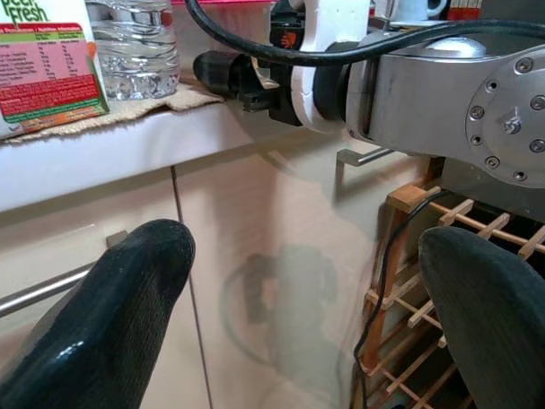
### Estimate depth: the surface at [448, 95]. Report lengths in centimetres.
Estimated at 16 cm.

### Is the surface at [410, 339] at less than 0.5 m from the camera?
No

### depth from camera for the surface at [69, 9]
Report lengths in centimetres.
That's 19 cm.

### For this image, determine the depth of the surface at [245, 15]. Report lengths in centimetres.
Maybe 26 cm.

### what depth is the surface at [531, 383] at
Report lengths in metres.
I'd say 0.06 m.

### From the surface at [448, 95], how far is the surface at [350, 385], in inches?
Around 28 in.

